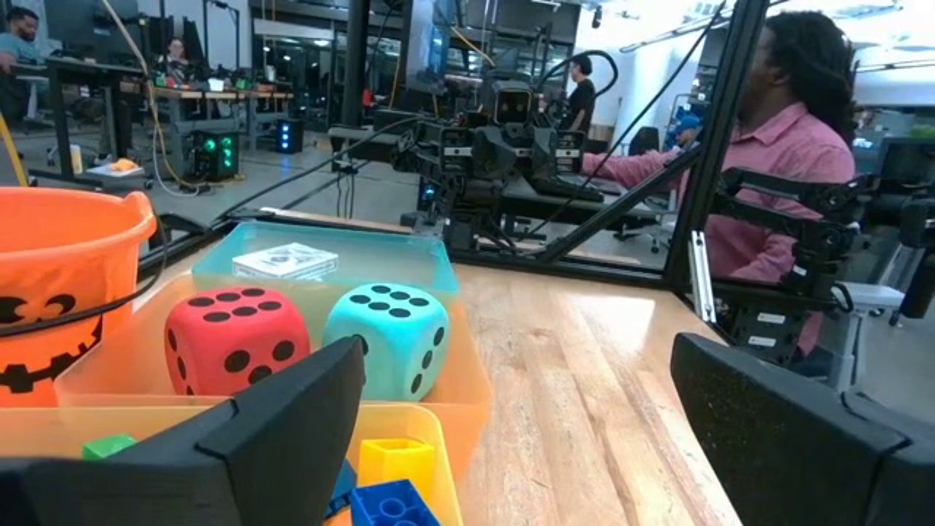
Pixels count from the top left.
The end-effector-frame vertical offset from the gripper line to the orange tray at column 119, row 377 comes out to 12.8 cm down.
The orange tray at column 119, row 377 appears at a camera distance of 32.7 cm.
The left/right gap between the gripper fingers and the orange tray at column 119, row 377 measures 25.7 cm to the left.
